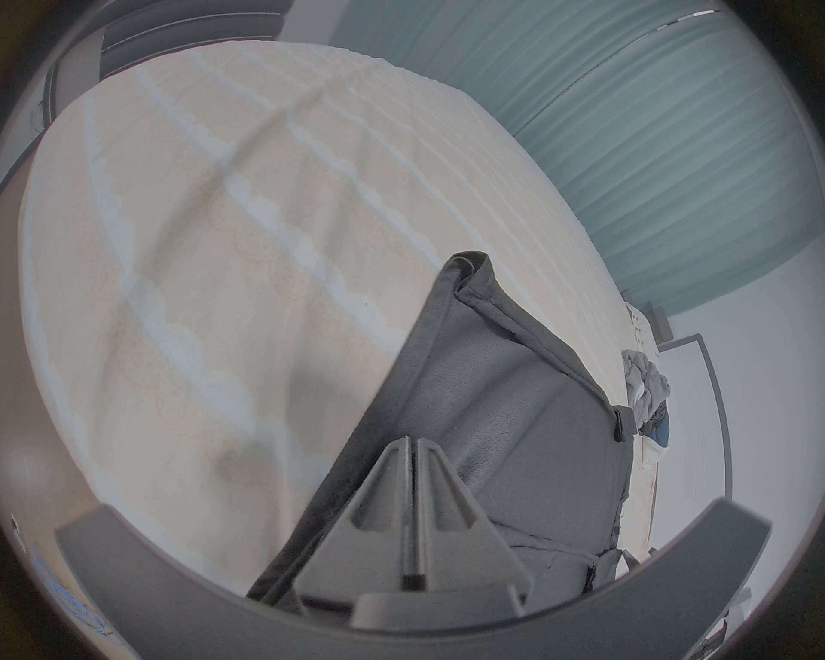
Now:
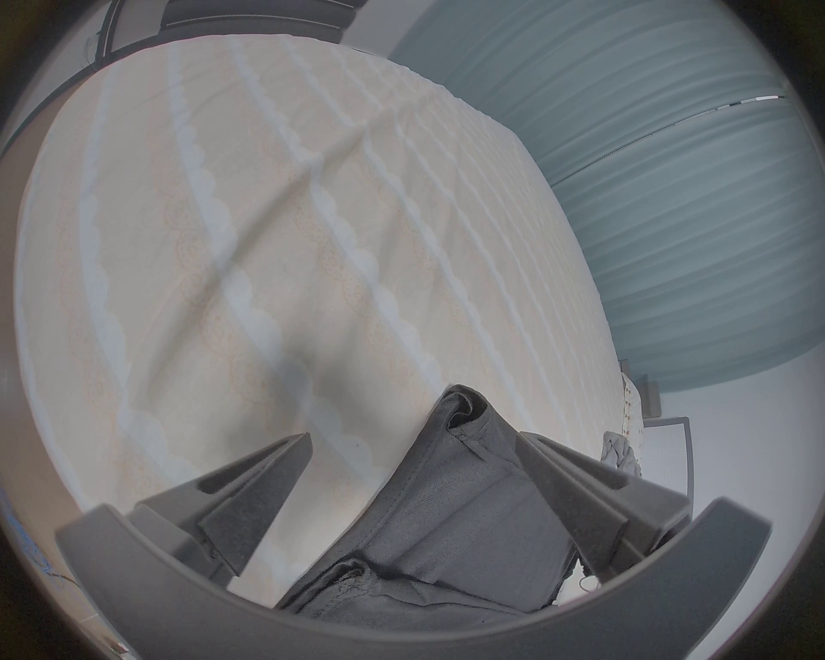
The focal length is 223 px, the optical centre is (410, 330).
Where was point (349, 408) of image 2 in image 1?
[352, 269]
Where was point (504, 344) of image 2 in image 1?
[492, 240]
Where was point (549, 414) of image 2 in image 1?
[558, 313]
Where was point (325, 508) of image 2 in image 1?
[341, 370]
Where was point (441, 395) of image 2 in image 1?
[442, 269]
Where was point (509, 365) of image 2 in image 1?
[503, 259]
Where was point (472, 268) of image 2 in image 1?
[443, 180]
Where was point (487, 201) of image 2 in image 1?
[447, 137]
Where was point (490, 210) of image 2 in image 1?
[450, 143]
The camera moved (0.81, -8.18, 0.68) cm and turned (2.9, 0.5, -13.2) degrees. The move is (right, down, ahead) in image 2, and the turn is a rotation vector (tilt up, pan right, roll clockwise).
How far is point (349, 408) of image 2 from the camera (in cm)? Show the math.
Match in image 1: (352, 269)
Lens distortion: small
Corrected for the turn = (352, 269) rotated by (-2.9, -0.5, 13.2) degrees = (365, 269)
Parallax in y = 269 - 408 = -139 px
Pixels from centre = 269 - 330 = -61 px
Depth = (focal length · move down - pixels from centre · move ahead) / parallax = (223 · (-8.18) - (-61) · 0.68) / (-139) = (-1824.14 - (-41.48)) / (-139) = -1782.66 / (-139) = 12.8 cm
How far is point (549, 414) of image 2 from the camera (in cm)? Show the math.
Match in image 1: (558, 313)
Lens distortion: too large to triangulate
Depth ≈ 27.7 cm
